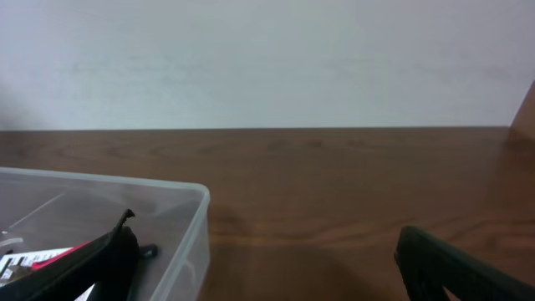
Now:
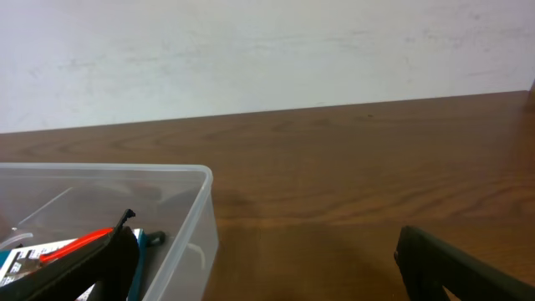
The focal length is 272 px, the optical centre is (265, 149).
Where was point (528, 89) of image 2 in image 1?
[509, 125]
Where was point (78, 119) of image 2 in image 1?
[75, 122]
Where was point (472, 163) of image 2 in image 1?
[454, 194]
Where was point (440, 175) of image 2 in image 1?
[424, 204]
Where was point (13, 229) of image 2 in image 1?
[3, 233]
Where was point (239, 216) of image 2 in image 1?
[230, 233]
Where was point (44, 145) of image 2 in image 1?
[38, 146]
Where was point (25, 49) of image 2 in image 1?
[28, 51]
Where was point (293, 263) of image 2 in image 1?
[281, 284]
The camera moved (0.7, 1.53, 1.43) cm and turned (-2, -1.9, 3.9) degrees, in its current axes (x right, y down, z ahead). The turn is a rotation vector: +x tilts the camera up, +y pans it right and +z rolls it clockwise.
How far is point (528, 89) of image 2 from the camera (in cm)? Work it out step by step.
Match in image 1: (509, 125)
Lens distortion: small
With the camera's turn undone = (509, 125) rotated by (2, 1.9, -3.9) degrees = (524, 97)
Shift in y = 97 - 89 = 8 px, too small to triangulate
Depth ~ 59.1 cm
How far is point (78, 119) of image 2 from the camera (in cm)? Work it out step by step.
Match in image 1: (75, 122)
Lens distortion: small
With the camera's turn undone = (75, 122) rotated by (2, 1.9, -3.9) degrees = (86, 126)
Shift in x = 86 - 78 = 8 px, too small to triangulate
Depth ~ 63.1 cm
